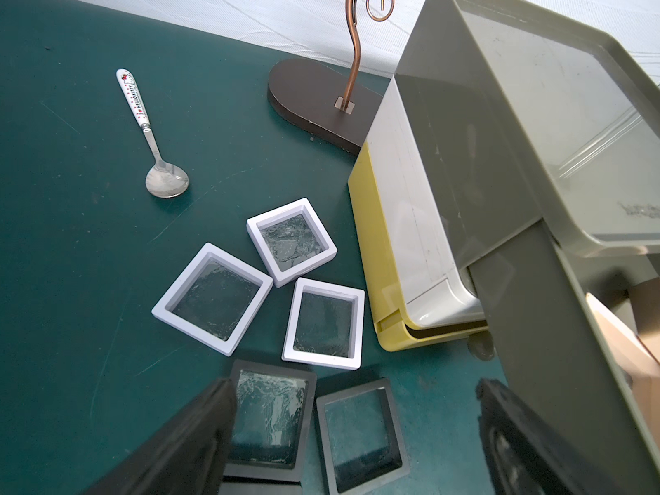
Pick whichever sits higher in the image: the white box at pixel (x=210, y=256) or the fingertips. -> the white box at pixel (x=210, y=256)
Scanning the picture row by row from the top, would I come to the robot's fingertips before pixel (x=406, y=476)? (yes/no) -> yes
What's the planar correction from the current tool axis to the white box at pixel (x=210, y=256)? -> left: 13 centimeters; down: 4 centimeters
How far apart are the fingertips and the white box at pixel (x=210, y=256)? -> 21 centimeters
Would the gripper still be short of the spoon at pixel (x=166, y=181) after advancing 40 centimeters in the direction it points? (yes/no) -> no
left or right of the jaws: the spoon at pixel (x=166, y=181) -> left
